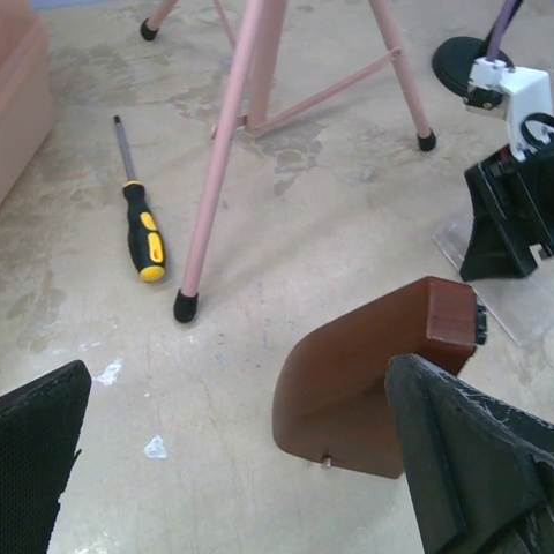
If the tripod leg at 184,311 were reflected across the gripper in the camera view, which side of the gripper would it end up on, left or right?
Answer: Right.
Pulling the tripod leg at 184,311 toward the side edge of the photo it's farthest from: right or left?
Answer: Right.
